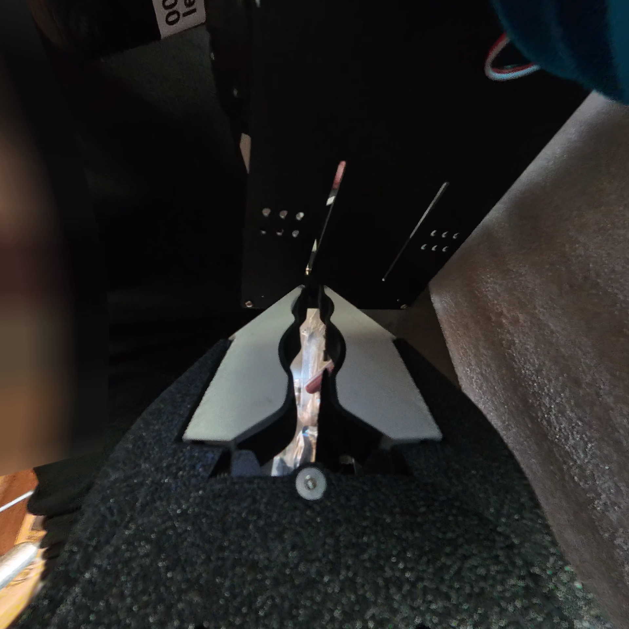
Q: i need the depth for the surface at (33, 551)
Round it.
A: 299 centimeters.
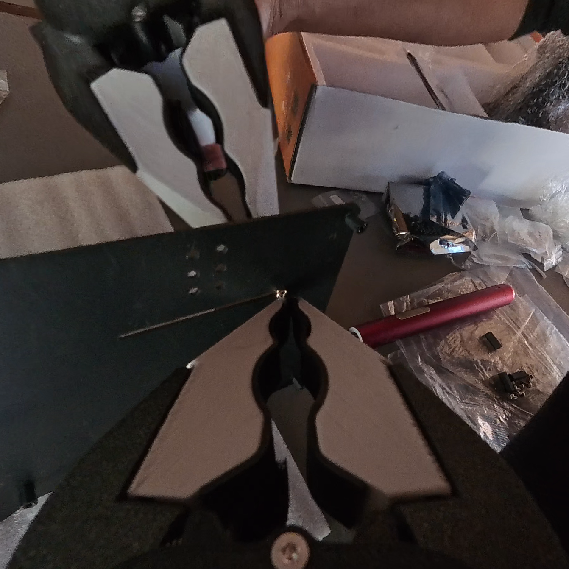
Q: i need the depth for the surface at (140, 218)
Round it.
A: 28 centimeters.
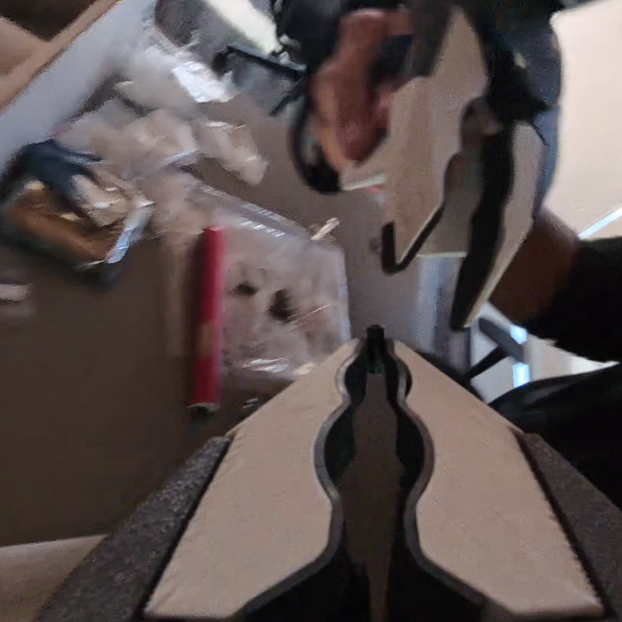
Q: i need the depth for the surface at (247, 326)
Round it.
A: 42 centimeters.
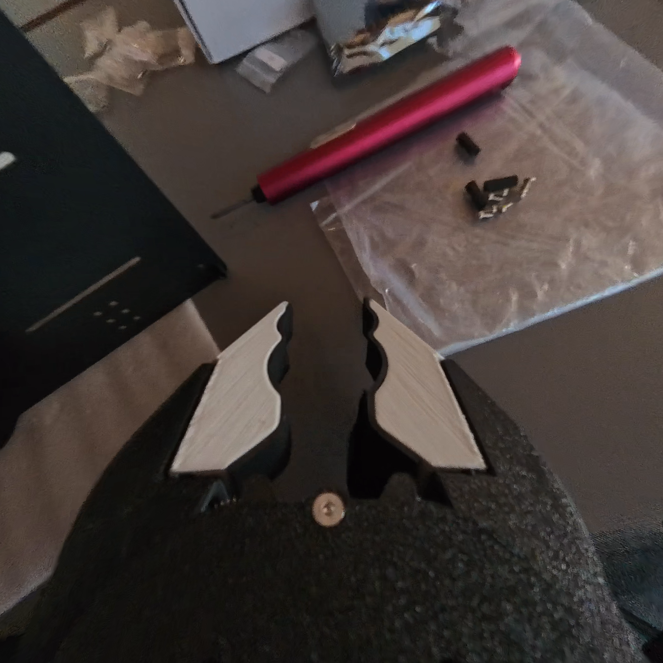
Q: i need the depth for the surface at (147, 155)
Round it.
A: 23 centimeters.
